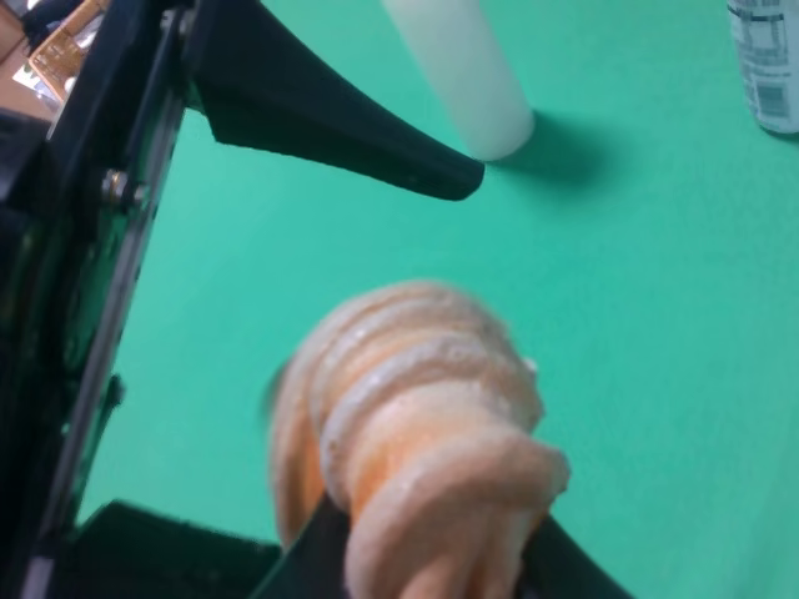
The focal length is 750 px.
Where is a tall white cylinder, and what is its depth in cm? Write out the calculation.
Location: (447, 34)
Edges: (432, 85), (500, 47)
Span in pixels = √((500 - 432)² + (85 - 47)²) = 78 px
Actual span ≈ 4.8 cm
Distance = focal length · actual span / span in pixels = 750 · 4.8 / 78 = 46.2 cm
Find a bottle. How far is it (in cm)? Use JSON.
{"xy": [764, 24], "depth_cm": 37.5}
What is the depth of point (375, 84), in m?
0.659
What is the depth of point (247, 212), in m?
0.639
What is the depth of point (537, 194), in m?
0.490
